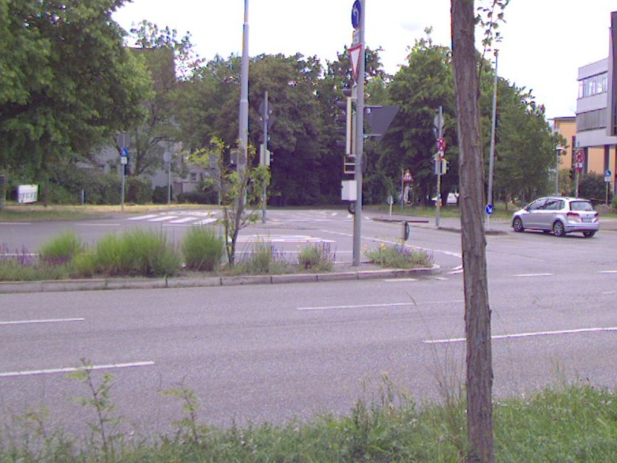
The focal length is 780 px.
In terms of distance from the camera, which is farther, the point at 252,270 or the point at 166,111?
the point at 166,111

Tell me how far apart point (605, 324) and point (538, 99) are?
41.2m

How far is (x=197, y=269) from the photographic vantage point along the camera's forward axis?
14.5 metres

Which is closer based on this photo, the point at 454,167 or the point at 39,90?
the point at 454,167

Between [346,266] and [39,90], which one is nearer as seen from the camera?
[346,266]

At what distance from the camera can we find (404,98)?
5651cm

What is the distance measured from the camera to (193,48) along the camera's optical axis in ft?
219

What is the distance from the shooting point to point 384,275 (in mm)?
15852

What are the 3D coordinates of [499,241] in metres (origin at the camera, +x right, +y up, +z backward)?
(6.45, -0.30, -26.11)

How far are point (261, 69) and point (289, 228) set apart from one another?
36.9 metres

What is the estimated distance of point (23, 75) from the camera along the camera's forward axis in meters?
27.0

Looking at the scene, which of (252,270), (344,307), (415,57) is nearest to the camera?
(344,307)

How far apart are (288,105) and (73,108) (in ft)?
120

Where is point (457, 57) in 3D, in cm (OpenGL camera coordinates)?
(62, 70, -319)

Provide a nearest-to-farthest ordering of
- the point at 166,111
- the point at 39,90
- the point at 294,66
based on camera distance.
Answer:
the point at 39,90 < the point at 166,111 < the point at 294,66

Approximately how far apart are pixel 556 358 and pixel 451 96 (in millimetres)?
5092

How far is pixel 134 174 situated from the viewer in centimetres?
5906

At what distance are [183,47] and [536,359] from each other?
6294cm

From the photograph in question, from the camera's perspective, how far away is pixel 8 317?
9.88m

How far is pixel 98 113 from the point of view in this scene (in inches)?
1200

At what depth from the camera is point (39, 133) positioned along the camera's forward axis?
29.3 m

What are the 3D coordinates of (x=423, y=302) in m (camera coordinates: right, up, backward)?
(1.75, -1.03, -11.87)

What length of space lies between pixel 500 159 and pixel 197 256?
37668 mm
